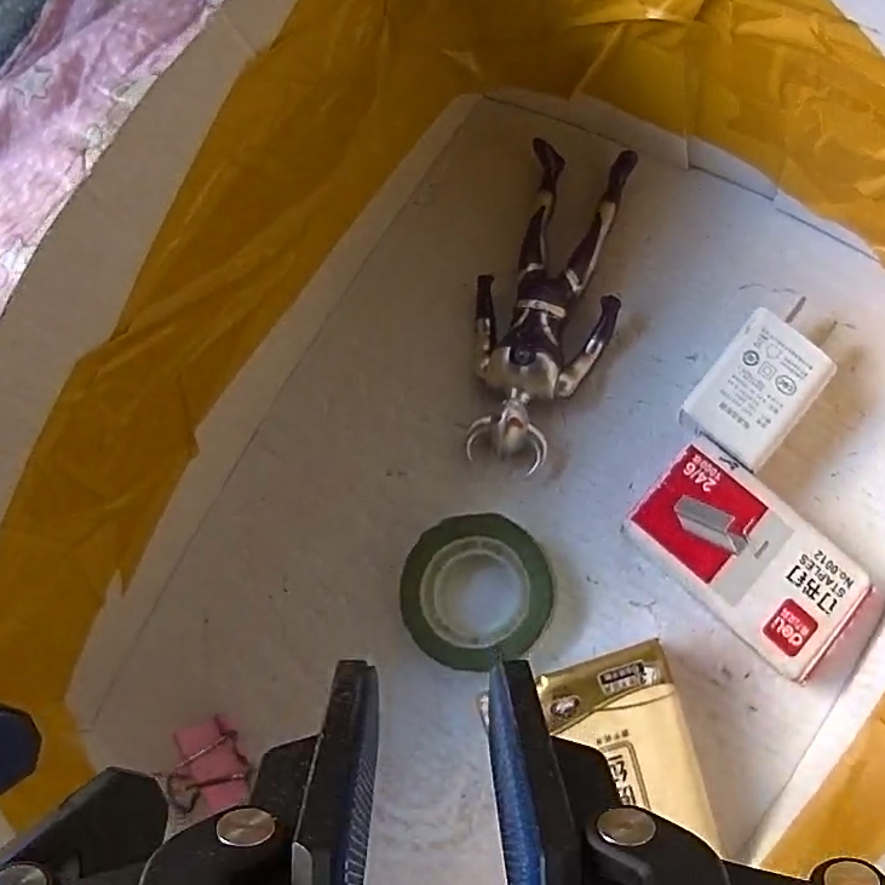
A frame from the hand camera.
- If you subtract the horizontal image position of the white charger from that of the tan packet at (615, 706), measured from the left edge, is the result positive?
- no
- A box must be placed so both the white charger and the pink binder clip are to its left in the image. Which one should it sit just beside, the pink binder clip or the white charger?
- the white charger
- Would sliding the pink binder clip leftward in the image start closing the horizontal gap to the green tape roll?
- no
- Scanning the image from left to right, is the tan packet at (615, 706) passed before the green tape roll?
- no
